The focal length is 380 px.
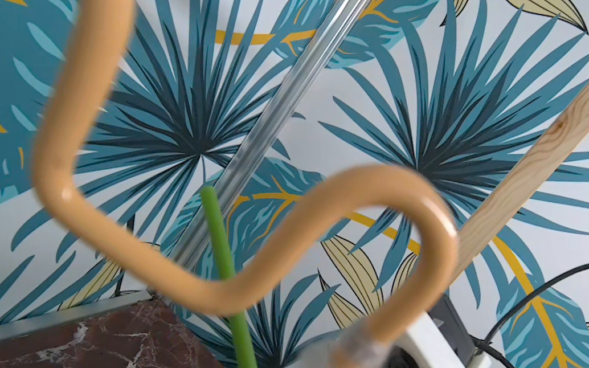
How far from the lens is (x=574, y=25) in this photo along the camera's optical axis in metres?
0.574

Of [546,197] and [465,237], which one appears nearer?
[465,237]

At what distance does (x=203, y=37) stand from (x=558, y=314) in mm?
611

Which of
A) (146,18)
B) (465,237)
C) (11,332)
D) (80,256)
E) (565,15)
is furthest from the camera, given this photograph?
(565,15)

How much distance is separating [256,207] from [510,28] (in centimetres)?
48.8

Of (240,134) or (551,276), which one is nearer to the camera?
(551,276)

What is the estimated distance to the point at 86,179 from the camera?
0.469 metres

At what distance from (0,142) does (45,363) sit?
253 mm

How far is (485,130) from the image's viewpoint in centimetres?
60.0

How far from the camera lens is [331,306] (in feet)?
2.143

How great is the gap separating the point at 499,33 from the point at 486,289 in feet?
1.199

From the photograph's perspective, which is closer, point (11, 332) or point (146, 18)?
point (146, 18)

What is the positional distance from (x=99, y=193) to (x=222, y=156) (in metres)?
0.229

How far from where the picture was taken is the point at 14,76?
34.6 cm

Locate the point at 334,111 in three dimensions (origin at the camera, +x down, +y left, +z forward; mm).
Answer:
(-113, -71, 686)

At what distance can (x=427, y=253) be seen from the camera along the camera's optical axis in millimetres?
72

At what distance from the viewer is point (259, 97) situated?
26.16 inches

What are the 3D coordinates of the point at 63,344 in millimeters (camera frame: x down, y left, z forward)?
(198, 302, 487)

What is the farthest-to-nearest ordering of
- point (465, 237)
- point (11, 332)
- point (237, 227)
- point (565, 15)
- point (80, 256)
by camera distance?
1. point (237, 227)
2. point (565, 15)
3. point (80, 256)
4. point (11, 332)
5. point (465, 237)

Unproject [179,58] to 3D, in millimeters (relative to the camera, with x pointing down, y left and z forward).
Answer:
(-134, 135, 482)

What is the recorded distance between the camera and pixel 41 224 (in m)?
0.452

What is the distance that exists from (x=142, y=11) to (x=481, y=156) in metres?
0.493

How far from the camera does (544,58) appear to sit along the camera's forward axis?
1.912ft
